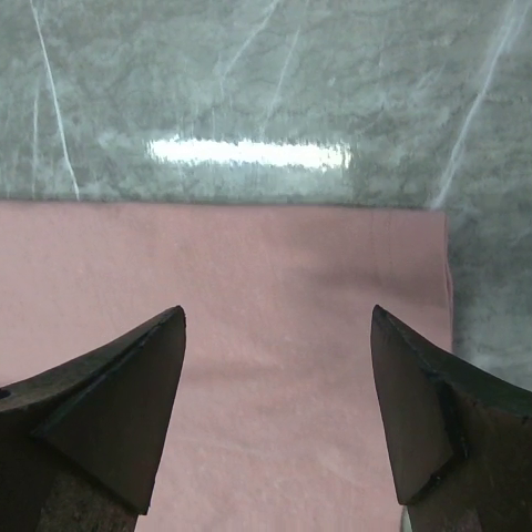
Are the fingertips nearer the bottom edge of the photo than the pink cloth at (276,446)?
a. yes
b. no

b. no

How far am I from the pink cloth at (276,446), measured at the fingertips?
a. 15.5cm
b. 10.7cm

b. 10.7cm

